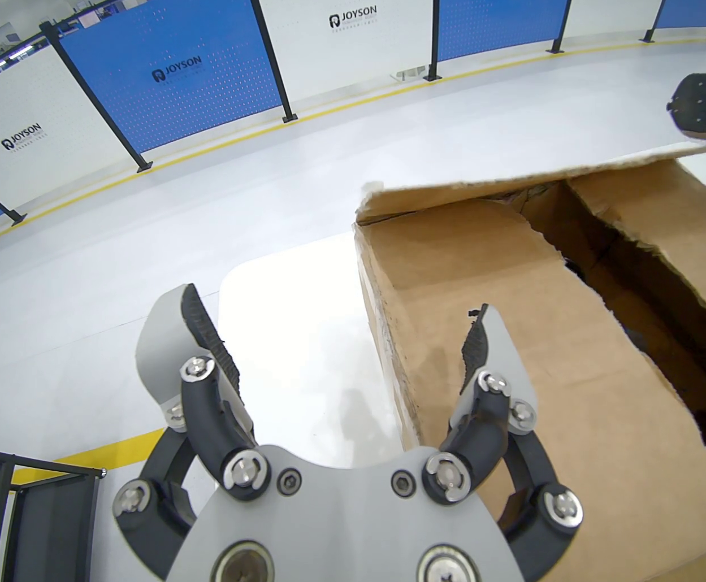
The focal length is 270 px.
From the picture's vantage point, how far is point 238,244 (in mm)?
1475

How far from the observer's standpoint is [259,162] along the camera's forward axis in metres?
2.031

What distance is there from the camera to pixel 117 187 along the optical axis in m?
2.130

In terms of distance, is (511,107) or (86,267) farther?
(511,107)

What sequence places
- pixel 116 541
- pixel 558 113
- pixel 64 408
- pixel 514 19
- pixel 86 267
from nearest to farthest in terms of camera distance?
1. pixel 116 541
2. pixel 64 408
3. pixel 86 267
4. pixel 558 113
5. pixel 514 19

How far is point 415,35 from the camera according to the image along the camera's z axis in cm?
227.0

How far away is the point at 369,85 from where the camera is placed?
2.465m

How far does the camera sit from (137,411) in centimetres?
98.7

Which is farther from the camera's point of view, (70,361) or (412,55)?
(412,55)

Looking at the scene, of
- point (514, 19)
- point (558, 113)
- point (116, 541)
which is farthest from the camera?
point (514, 19)

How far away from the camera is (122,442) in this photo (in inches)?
36.64

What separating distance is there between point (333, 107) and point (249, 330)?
8.954 feet

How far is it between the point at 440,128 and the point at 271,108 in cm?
147.7

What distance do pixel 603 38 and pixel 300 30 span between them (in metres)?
3.273

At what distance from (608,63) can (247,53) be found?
3412 millimetres

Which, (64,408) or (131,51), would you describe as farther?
(131,51)

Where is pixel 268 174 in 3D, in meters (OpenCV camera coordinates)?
(-0.597, -0.825, 1.890)

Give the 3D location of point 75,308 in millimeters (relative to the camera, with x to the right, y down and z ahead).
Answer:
(-1528, 93, 1348)

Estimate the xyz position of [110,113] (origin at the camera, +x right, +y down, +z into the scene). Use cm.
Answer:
(-194.4, -142.7, 195.8)

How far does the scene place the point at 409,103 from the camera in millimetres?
2312

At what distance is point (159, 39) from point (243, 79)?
24.71 inches

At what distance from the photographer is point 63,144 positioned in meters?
1.954

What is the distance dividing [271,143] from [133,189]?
118.0cm
